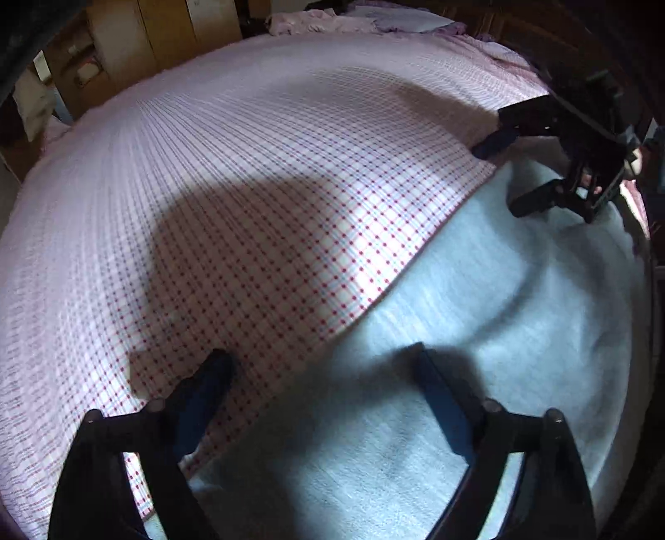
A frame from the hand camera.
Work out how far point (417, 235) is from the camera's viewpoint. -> 5.0 inches
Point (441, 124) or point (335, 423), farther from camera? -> Point (441, 124)
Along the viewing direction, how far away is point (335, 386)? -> 3.7 inches
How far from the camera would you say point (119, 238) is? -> 5.6 inches
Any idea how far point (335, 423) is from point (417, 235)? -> 3.9 inches
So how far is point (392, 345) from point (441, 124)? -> 8.5 inches
